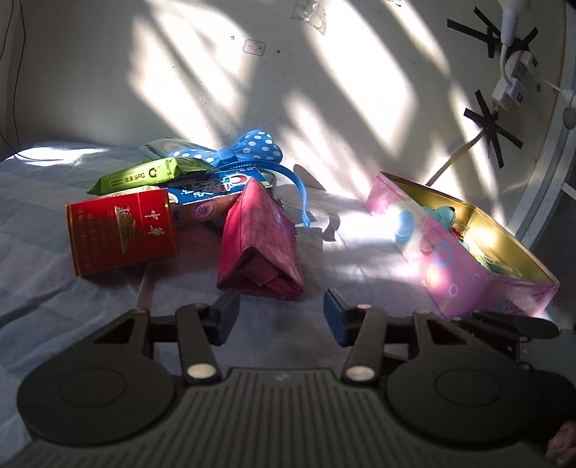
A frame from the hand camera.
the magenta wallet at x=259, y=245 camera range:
0.187 meters
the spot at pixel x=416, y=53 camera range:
0.351 meters
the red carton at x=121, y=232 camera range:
0.177 meters
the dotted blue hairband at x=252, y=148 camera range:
0.355 meters
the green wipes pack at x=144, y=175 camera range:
0.230 meters
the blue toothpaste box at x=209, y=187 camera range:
0.257 meters
